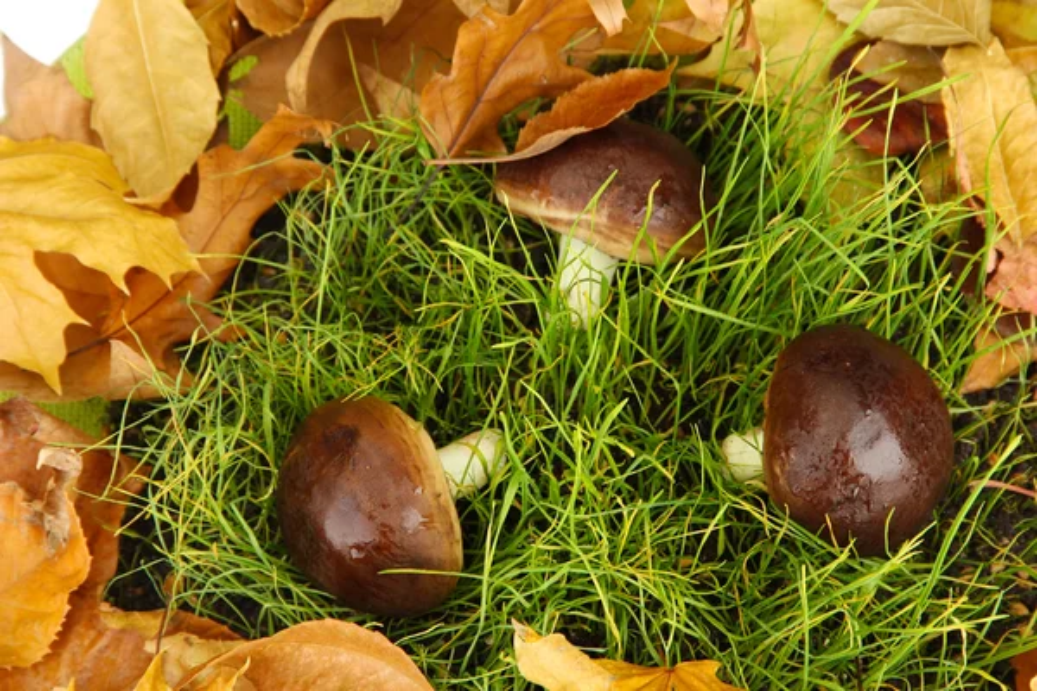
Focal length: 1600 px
The real-world width of the dark mushroom cap at <856, 437> is close to 2.4 inches.
Edge to edge, the small mushroom at <379, 505> spans 2.4 inches.
For the white mushroom stem at <583, 278>, the width is 0.6 inches.
The range from the camera to the dark mushroom cap at <856, 437> is 16.0 inches.
